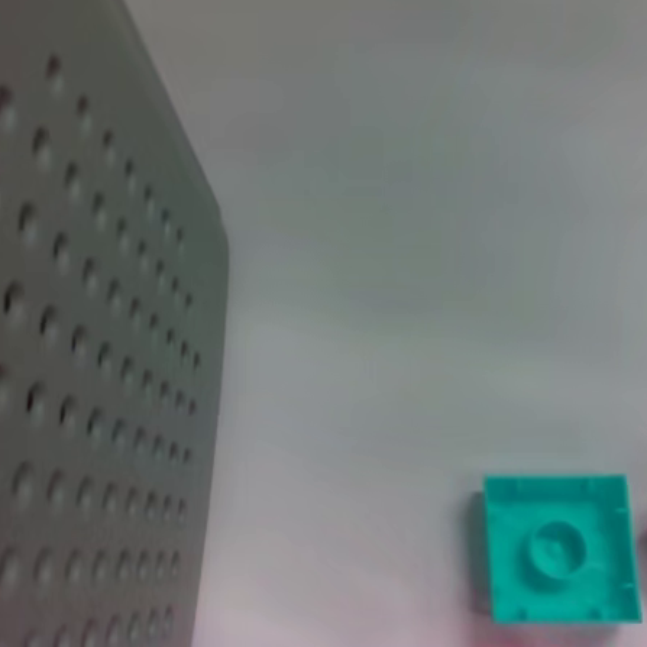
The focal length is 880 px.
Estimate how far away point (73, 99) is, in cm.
12.1
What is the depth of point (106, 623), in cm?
14.0
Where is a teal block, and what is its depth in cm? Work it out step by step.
Pixel: (562, 549)
Edges: (487, 550), (633, 550)
Apparent size = 633 - 487 = 146 px
True size ≈ 3.1 cm
Distance from the camera = focal length × true size / apparent size = 880 × 3.1 / 146 = 18.7 cm
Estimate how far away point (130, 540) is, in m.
0.149
